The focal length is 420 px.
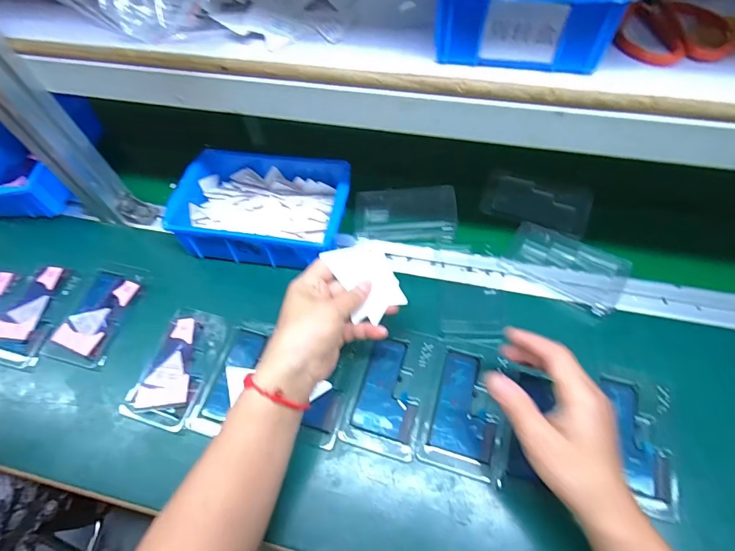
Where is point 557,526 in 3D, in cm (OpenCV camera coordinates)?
(16.1, 21.4, 35.5)

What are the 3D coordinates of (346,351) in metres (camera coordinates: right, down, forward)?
(-0.023, 0.082, 0.451)

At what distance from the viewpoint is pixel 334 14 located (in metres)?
0.376

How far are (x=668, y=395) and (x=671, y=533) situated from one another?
12.0cm

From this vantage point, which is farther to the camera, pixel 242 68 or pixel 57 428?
pixel 57 428

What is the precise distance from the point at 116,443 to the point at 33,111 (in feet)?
1.145

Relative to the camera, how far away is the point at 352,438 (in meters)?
0.410

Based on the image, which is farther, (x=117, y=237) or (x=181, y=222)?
(x=117, y=237)

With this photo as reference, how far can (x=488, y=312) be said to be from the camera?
462 mm

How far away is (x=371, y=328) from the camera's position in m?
0.384

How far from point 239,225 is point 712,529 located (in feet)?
1.808

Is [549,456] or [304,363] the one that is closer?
[549,456]

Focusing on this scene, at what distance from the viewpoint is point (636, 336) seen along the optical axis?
430mm

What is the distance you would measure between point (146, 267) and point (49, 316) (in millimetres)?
119

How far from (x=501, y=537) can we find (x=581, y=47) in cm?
39.7

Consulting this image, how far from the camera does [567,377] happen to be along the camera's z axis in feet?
1.022

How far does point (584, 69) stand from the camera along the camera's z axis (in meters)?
0.310

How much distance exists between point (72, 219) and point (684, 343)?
770 millimetres

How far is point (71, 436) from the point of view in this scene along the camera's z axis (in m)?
0.429

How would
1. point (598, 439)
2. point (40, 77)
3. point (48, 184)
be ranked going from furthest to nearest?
point (48, 184)
point (40, 77)
point (598, 439)

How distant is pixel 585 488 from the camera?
0.928 feet

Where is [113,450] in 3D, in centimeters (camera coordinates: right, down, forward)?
(-25.4, 17.5, 41.7)

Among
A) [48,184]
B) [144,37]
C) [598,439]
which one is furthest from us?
[48,184]
